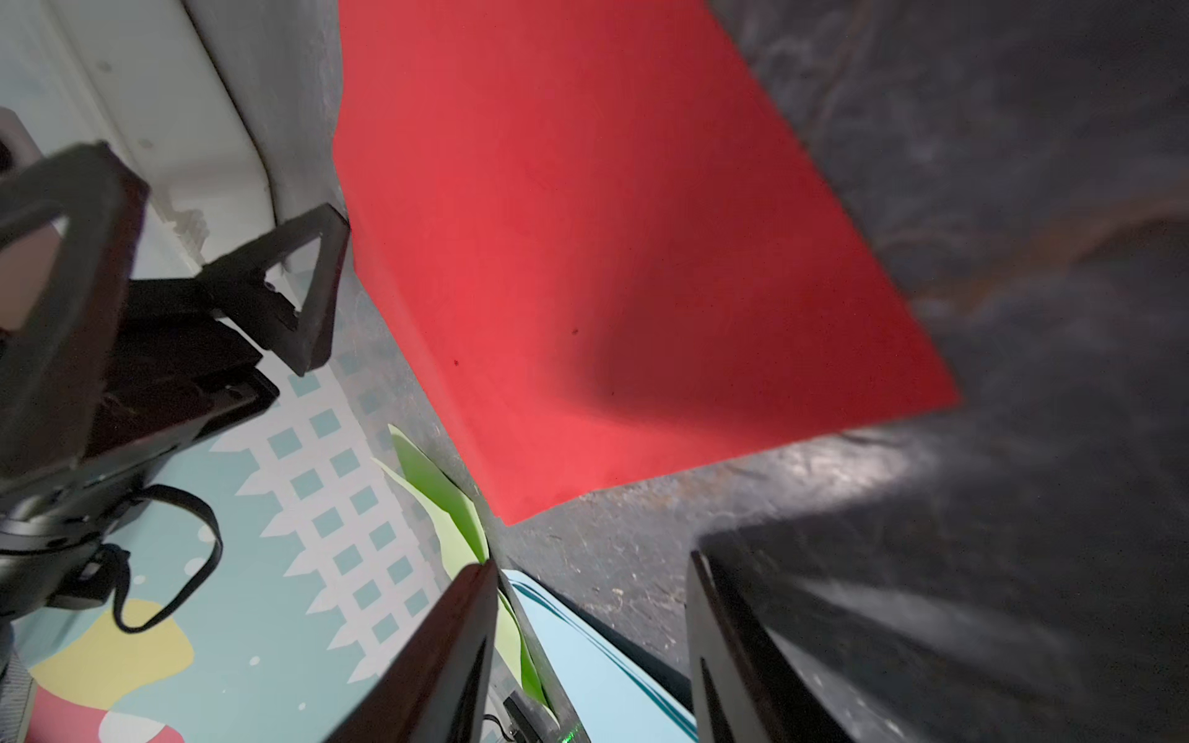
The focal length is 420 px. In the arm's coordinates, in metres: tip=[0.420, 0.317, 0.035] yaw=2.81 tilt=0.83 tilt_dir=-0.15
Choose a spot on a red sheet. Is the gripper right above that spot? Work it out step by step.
Red sheet: pixel (612, 257)
Going straight down, the gripper lands at: (653, 532)
Error right in the image ~ -0.016 m
Error up in the image ~ 0.066 m
Image right, in the arm's axes = (cos(yaw), sin(yaw)) = (cos(2.81), sin(2.81)) = (-0.946, 0.326)
Image up, in the arm's axes = (-sin(yaw), cos(yaw)) = (-0.326, -0.946)
Move = error right * image right + error up * image up = -0.016 * (-0.946, 0.326) + 0.066 * (-0.326, -0.946) = (-0.006, -0.068) m
Target = tip + move = (0.420, 0.317) + (-0.006, -0.068) = (0.414, 0.249) m
Length of the move = sqrt((-0.006)**2 + (-0.068)**2) = 0.068 m
Lined up (within 0.02 m)? 0.068 >= 0.02, so no
